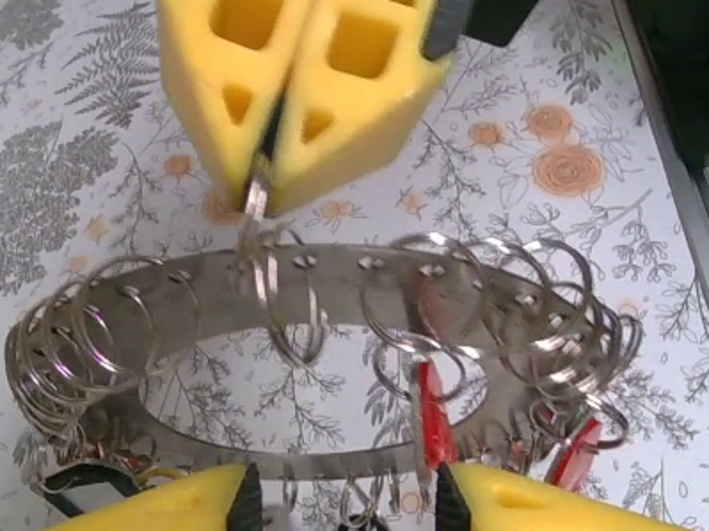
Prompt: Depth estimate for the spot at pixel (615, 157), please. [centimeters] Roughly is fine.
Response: It's roughly 40 cm from the lens.

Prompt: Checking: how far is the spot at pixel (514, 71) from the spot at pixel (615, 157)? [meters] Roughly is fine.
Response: 0.10 m or so.

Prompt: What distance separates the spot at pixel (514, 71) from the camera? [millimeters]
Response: 454 mm from the camera.

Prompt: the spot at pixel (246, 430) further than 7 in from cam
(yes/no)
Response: Yes.

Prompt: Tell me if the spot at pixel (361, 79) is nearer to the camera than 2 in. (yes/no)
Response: No.

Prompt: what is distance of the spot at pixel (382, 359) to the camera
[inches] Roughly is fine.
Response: It's roughly 14 in from the lens.

